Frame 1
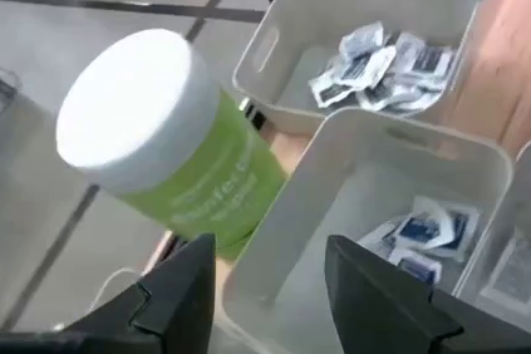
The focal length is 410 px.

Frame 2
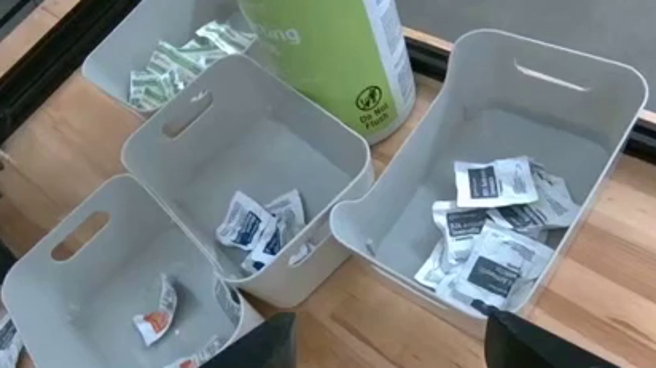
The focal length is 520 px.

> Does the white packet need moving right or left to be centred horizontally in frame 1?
left
